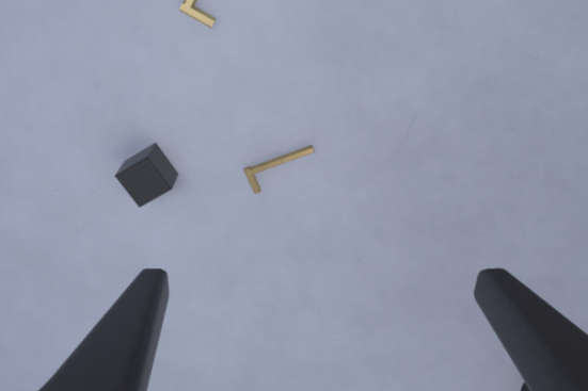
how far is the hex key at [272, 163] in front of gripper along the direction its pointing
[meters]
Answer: 0.250 meters
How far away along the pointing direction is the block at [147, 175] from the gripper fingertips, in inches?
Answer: 9.0 inches
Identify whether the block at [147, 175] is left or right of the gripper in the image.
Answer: left
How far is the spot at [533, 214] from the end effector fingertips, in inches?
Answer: 13.4 inches
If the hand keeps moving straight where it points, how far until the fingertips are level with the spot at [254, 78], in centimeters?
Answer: 25.8 centimeters
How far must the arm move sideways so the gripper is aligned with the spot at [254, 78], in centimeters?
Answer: 1.6 centimeters left
